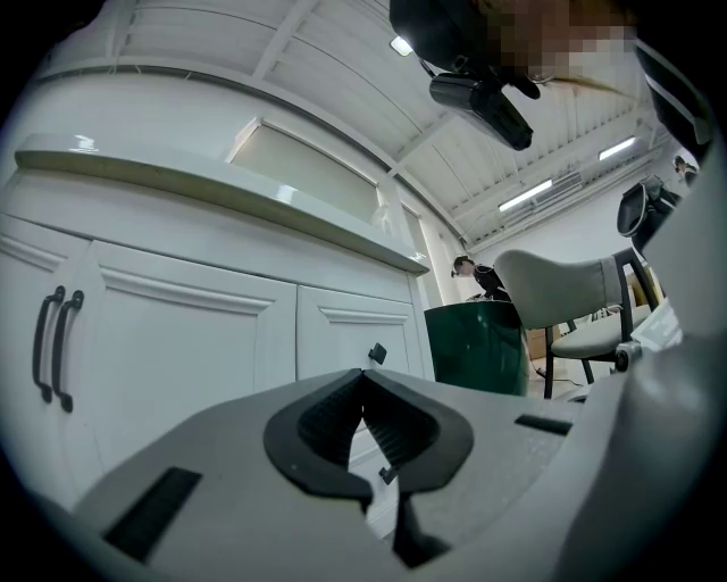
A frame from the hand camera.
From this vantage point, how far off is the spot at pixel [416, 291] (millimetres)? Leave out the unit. 465
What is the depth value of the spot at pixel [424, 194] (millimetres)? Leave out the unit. 2547
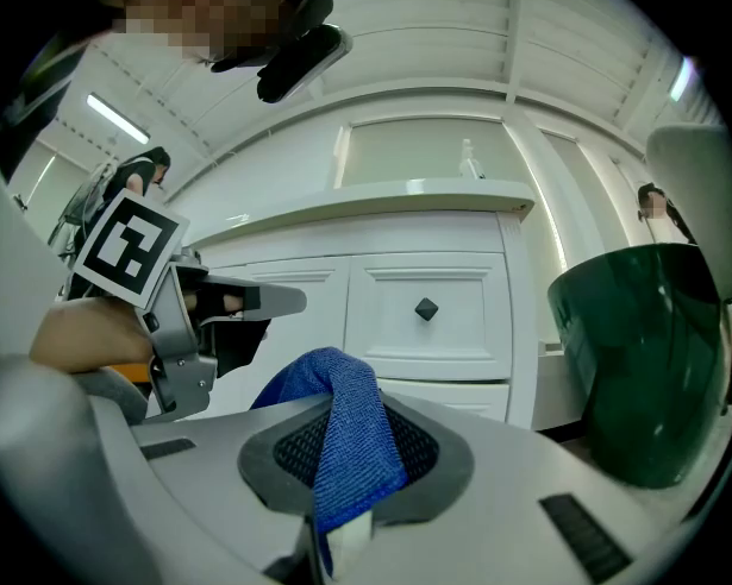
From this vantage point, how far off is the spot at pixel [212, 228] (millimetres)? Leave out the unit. 450
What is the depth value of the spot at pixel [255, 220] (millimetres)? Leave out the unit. 399
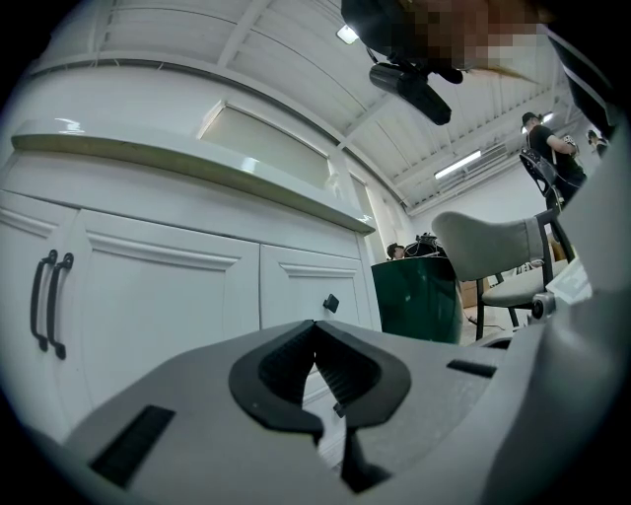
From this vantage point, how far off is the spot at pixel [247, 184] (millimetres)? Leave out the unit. 241
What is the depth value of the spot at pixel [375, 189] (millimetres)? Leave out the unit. 2958
